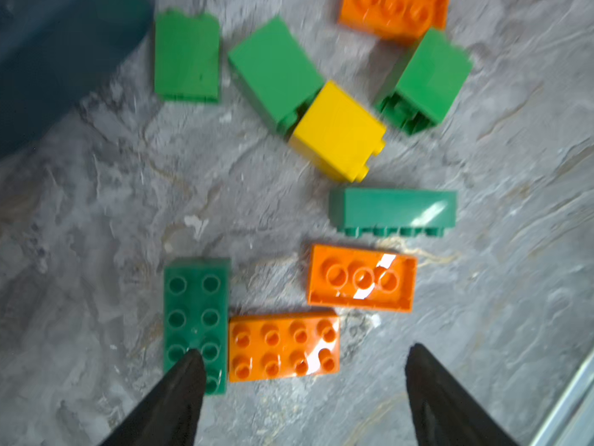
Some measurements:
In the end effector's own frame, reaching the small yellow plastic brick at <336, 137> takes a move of 1.8 cm right, 4.9 cm up and 8.1 cm forward.
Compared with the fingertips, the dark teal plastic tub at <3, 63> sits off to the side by 9.6 cm left.
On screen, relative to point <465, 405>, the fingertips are higher.
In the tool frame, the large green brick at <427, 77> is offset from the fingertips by 6.8 cm right, 7.4 cm up and 10.1 cm forward.
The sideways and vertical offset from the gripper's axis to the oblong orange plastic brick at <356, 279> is 3.3 cm right and 3.0 cm down.
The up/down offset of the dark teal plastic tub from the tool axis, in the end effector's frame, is 8.4 cm up.
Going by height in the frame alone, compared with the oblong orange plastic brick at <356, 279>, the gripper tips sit lower.
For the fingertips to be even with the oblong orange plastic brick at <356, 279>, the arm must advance 7.2 cm.
